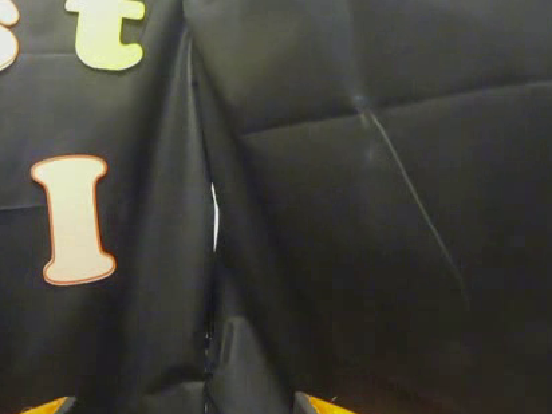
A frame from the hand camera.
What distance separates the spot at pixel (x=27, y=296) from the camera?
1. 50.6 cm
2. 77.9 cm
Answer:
2.
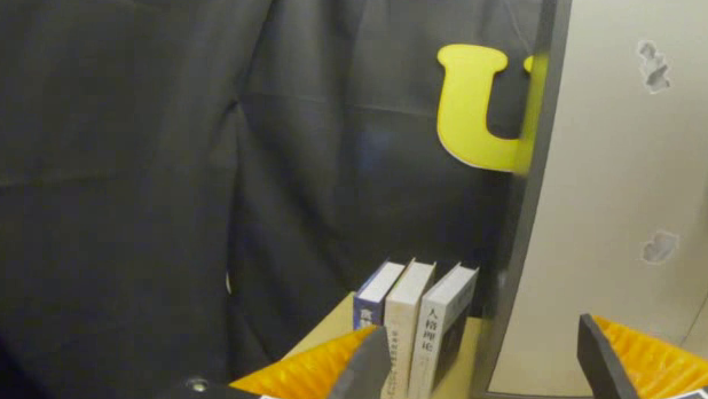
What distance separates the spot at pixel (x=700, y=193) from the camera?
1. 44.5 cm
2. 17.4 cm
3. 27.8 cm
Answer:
3.
